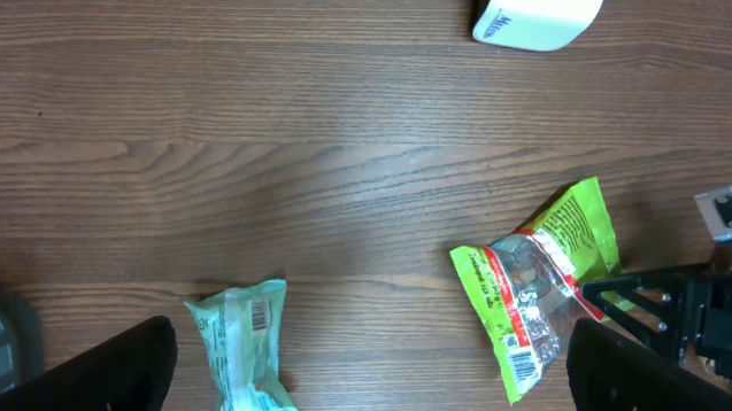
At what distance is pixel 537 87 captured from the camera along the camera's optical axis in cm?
35.2

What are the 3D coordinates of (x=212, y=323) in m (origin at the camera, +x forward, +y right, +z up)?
(0.296, -0.123, -0.094)

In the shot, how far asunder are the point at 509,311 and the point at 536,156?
5.83 inches

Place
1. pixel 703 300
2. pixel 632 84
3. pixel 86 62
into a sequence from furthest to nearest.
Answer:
pixel 632 84
pixel 86 62
pixel 703 300

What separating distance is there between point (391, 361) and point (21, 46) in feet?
1.39

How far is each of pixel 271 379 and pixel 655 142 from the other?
0.43 meters

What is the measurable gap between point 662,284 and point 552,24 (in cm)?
21.8

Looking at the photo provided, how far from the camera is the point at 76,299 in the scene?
32.7 centimetres

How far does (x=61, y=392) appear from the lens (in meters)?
0.06

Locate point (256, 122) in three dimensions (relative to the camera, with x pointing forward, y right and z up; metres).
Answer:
(0.333, -0.097, 0.074)

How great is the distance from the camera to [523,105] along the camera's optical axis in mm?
352

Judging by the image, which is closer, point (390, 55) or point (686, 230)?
point (390, 55)

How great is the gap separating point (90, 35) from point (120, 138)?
0.298ft

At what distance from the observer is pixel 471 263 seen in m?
0.33

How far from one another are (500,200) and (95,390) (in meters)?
0.34

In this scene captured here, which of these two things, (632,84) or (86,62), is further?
(632,84)

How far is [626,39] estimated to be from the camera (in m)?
0.36

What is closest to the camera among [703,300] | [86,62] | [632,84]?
[703,300]

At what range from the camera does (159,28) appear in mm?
323

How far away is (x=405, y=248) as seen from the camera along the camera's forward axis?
34.9cm

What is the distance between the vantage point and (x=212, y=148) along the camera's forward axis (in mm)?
331

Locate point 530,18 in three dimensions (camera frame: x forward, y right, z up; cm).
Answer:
(29.9, 13.3, 15.1)

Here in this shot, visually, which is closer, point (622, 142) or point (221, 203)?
point (221, 203)
